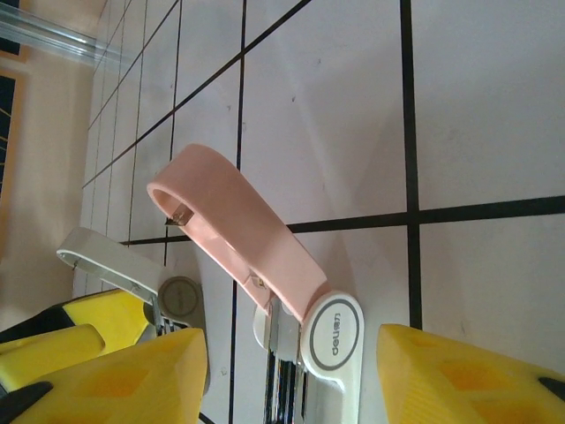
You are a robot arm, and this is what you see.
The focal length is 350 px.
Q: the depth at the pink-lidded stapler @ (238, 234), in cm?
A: About 8.8cm from the camera.
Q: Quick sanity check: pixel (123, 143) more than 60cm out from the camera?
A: no
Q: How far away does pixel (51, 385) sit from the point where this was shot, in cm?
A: Roughly 6.3cm from the viewpoint.
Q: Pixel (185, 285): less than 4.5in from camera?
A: no
